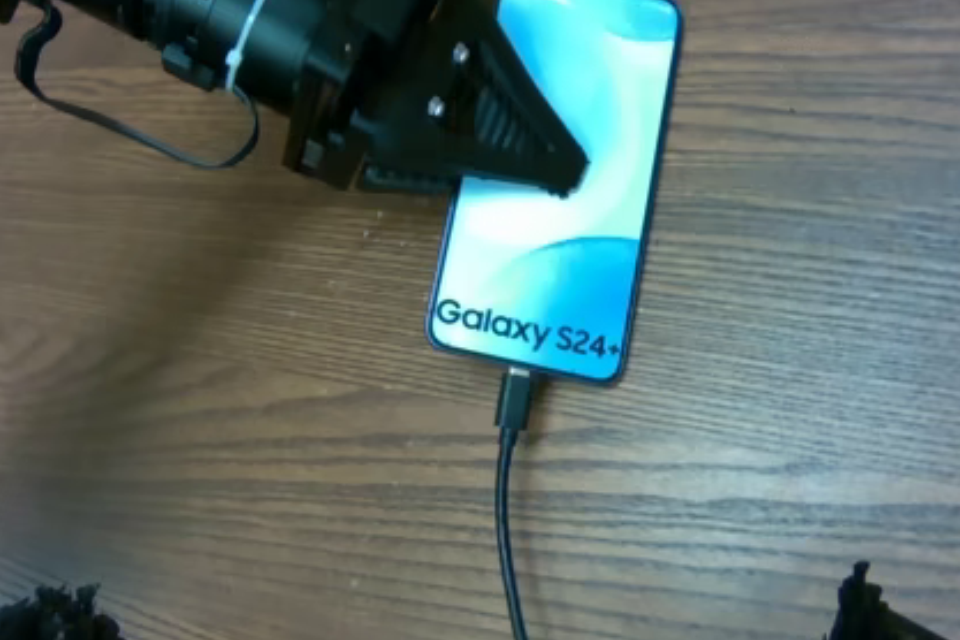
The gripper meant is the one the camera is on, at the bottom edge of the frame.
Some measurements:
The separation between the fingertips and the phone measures 0.204m.
